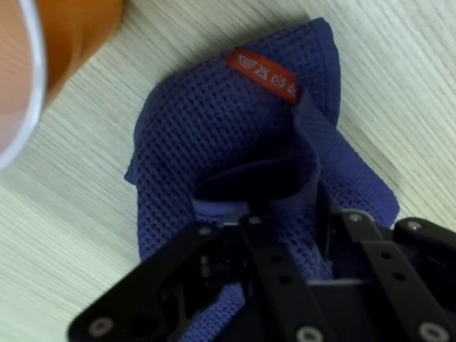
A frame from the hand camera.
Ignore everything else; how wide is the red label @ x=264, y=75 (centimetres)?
Approx. 1.2 cm.
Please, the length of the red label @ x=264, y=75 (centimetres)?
Approx. 3.7 cm.
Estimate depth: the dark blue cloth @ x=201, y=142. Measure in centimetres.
Approx. 18.1 cm.
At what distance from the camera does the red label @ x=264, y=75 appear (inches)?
Approx. 6.5 in.
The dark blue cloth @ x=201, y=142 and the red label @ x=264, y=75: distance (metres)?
Approx. 0.046 m.
